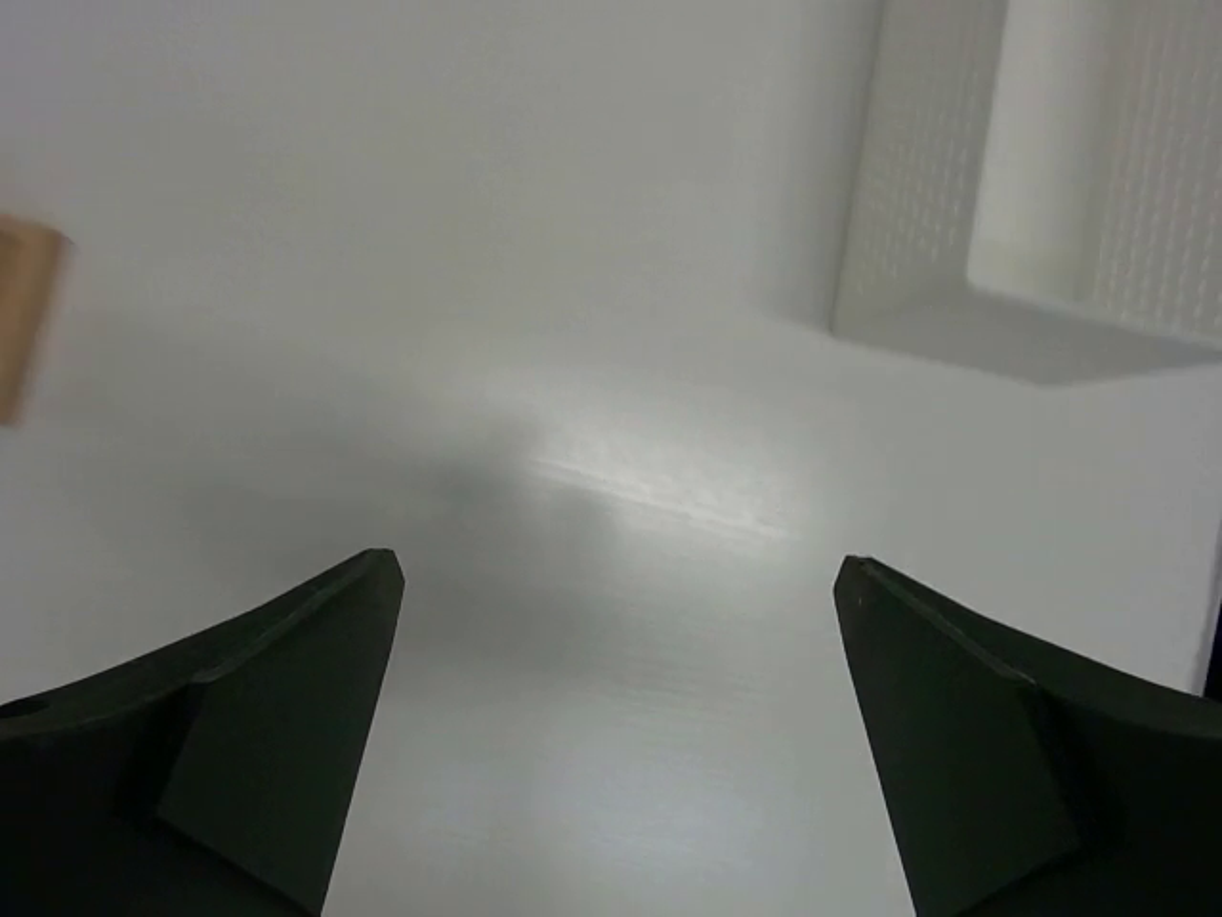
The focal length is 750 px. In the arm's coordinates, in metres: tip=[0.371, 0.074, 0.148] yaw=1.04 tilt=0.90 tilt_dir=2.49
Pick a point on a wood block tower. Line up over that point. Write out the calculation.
Wood block tower: at (23, 318)
Where the gripper would land: (554, 533)
Error right in the image: about -0.196 m
Error up in the image: about 0.082 m
Image right, in the arm's axes = (cos(yaw), sin(yaw)) = (cos(1.04), sin(1.04)) = (0.506, 0.862)
Image up, in the arm's axes = (-sin(yaw), cos(yaw)) = (-0.862, 0.506)
Move = error right * image right + error up * image up = -0.196 * (0.506, 0.862) + 0.082 * (-0.862, 0.506) = (-0.170, -0.127) m
Target = tip + move = (0.371, 0.074) + (-0.170, -0.127) = (0.201, -0.053) m
Distance to move = sqrt((-0.170)^2 + (-0.127)^2) = 0.212 m
Lined up before the move (within 0.02 m)? 0.212 >= 0.02, so no
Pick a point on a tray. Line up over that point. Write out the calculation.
Tray: at (1043, 191)
Where the gripper would land: (554, 533)
Error right in the image: about 0.228 m
Error up in the image: about 0.156 m
Image right, in the arm's axes = (cos(yaw), sin(yaw)) = (cos(1.04), sin(1.04)) = (0.506, 0.862)
Image up, in the arm's axes = (-sin(yaw), cos(yaw)) = (-0.862, 0.506)
Move = error right * image right + error up * image up = 0.228 * (0.506, 0.862) + 0.156 * (-0.862, 0.506) = (-0.019, 0.275) m
Target = tip + move = (0.371, 0.074) + (-0.019, 0.275) = (0.352, 0.349) m
Distance to move = sqrt((-0.019)^2 + 0.275^2) = 0.276 m
Lined up before the move (within 0.02 m)? 0.276 >= 0.02, so no
